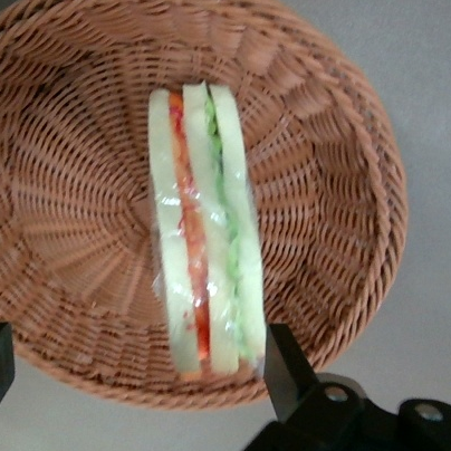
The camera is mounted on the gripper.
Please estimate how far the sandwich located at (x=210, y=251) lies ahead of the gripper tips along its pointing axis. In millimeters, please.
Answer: Around 50 mm.
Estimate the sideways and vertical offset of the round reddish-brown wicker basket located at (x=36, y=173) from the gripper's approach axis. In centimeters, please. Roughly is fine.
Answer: Left 8 cm; up 4 cm.
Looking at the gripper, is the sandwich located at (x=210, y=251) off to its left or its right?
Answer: Right.
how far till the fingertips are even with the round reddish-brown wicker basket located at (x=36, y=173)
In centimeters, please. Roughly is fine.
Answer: Around 14 cm.
